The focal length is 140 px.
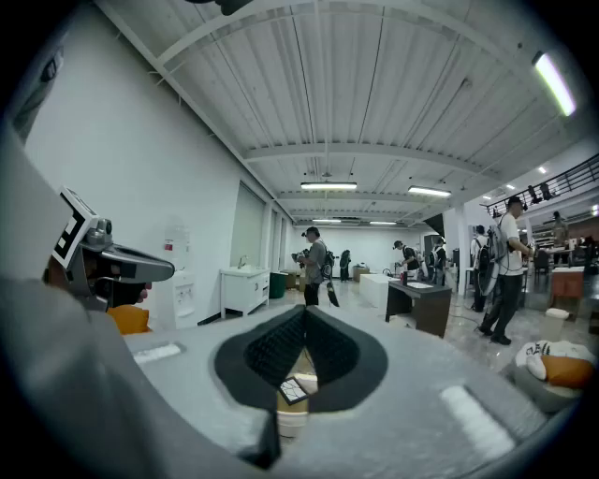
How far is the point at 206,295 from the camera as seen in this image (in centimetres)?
168.1

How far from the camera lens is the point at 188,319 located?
1.09 meters

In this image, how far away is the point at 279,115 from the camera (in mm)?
1547

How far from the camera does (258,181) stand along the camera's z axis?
320.6 centimetres

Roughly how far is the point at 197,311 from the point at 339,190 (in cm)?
398.3

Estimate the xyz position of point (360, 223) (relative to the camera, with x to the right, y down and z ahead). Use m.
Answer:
(2.048, -0.449, 4.912)

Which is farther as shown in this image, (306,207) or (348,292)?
(306,207)

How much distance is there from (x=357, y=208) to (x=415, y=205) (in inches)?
78.11

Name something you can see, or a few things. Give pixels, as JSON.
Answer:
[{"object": "tub", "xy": [291, 422]}]

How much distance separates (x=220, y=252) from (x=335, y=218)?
376.9cm

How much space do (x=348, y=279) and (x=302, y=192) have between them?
3533 millimetres

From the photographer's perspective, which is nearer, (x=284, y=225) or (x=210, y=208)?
(x=210, y=208)

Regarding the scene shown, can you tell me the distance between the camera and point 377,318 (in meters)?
2.20

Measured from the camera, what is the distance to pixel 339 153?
78.67 inches

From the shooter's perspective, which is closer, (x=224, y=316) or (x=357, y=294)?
(x=224, y=316)

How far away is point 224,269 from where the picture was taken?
79.82 inches

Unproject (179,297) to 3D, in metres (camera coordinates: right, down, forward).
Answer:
(-1.202, 0.593, 1.031)

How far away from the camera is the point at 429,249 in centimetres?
404.8
